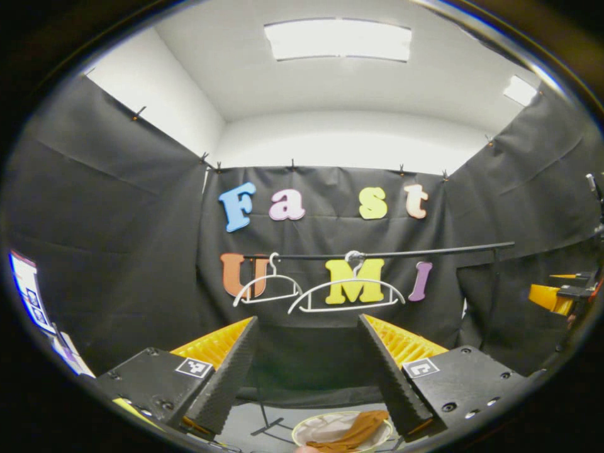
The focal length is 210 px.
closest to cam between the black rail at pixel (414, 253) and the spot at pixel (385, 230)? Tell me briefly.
That would be the black rail at pixel (414, 253).
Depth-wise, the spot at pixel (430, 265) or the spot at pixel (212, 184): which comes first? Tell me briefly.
The closer one is the spot at pixel (430, 265).
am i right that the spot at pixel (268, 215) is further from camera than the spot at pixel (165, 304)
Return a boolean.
true
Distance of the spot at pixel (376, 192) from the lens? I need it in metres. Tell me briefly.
Approximately 1.085 meters.
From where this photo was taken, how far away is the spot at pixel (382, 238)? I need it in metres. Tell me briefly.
That's 1.007 meters.
